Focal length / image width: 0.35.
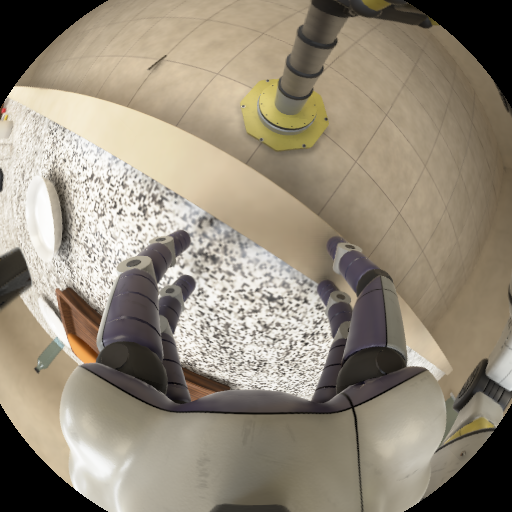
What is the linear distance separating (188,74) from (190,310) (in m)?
1.572

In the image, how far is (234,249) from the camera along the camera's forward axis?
24.3 cm

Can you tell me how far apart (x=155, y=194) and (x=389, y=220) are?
158.3cm

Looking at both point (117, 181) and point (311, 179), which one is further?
point (311, 179)

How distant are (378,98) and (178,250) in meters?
1.768

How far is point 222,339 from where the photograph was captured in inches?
12.18

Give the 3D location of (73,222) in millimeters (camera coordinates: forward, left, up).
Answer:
(222, 373, 68)

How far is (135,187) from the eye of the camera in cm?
20.8

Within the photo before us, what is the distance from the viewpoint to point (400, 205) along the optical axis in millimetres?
1114

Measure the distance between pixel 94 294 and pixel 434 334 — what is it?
3.782m

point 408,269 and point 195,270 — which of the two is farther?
point 408,269

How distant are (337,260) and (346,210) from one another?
1.201 meters

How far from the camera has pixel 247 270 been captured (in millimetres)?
255

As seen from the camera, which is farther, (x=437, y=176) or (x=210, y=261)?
(x=437, y=176)

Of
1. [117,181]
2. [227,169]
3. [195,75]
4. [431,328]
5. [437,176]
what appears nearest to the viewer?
[227,169]

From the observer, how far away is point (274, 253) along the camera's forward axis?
21.3 cm

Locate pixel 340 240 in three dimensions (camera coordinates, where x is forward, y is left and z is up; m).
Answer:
(0.175, -0.090, 0.016)

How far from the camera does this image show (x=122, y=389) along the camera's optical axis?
1.13 inches

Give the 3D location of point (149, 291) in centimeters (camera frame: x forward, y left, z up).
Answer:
(8.6, 6.0, -2.0)

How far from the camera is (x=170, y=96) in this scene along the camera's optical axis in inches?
32.61

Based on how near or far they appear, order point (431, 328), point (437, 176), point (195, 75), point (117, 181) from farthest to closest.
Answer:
point (431, 328) > point (437, 176) > point (195, 75) > point (117, 181)

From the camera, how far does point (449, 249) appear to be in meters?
1.244

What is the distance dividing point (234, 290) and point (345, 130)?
1336mm
